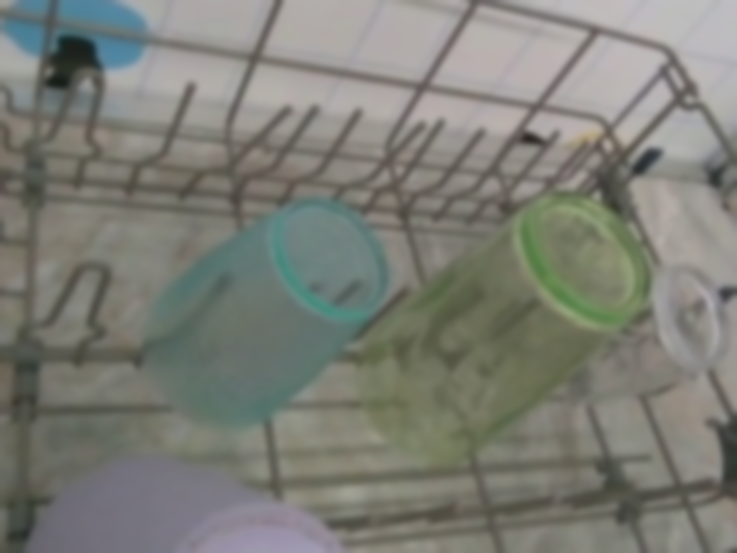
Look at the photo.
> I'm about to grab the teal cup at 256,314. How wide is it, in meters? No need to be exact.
0.07
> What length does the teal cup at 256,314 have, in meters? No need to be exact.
0.12
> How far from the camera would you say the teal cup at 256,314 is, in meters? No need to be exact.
0.30
